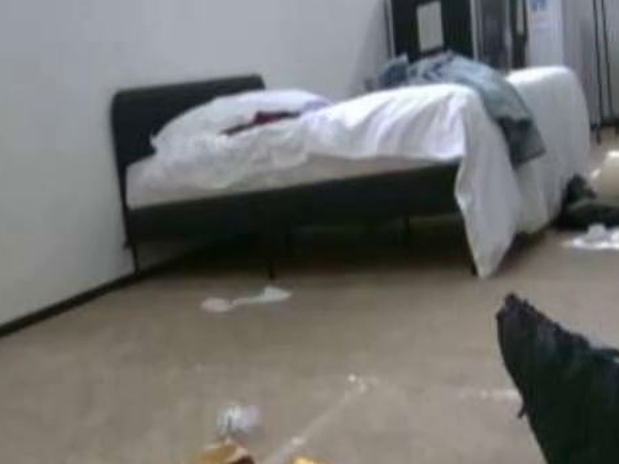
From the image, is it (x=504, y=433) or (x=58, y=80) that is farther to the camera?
(x=58, y=80)

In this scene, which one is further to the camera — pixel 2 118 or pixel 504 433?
pixel 2 118

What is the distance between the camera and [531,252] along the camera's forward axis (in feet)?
9.323

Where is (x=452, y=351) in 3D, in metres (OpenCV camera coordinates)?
(0.391, 0.255, 1.913)

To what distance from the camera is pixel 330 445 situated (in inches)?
57.44

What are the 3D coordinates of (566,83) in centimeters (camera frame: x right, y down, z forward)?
(125.3, -54.1, 363.3)

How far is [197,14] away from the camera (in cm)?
431.1

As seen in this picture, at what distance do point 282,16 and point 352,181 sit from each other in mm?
2478

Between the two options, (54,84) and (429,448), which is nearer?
(429,448)

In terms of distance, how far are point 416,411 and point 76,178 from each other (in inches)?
95.58

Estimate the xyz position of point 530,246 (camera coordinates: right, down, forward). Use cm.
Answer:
(89.9, 5.8, 294.2)

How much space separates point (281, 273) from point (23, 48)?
157.0 centimetres

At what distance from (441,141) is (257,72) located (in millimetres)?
2410

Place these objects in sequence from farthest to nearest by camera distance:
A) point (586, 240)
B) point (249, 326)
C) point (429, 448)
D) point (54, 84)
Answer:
1. point (54, 84)
2. point (586, 240)
3. point (249, 326)
4. point (429, 448)

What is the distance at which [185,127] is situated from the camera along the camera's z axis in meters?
3.659

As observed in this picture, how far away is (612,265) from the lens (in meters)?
2.476

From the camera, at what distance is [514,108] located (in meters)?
2.749

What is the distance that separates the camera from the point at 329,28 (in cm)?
567.4

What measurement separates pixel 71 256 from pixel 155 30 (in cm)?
125.3

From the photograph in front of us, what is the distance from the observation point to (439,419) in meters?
1.521

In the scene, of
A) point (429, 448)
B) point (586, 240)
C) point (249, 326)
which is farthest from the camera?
point (586, 240)

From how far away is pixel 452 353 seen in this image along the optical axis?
189.0cm

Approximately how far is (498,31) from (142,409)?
530.3 centimetres
